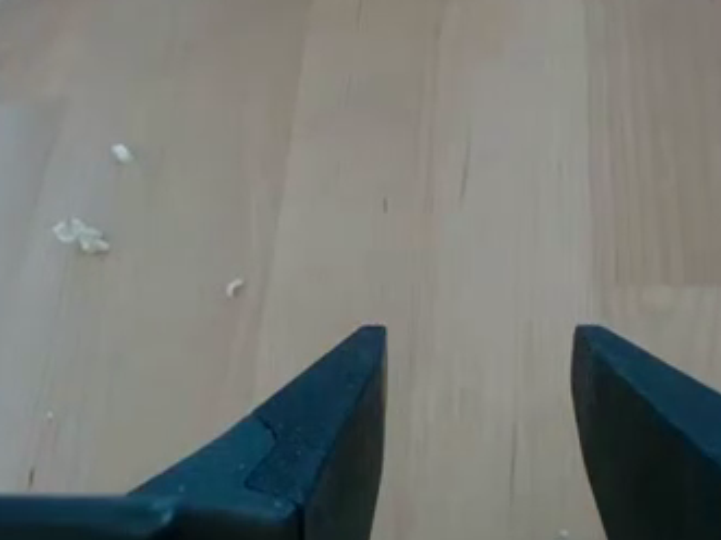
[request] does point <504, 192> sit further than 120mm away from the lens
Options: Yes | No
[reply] Yes
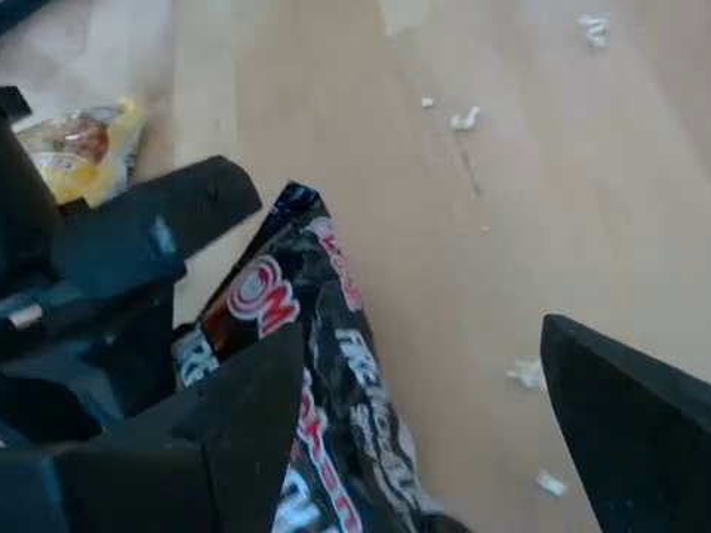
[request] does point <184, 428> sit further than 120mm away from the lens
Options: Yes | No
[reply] No
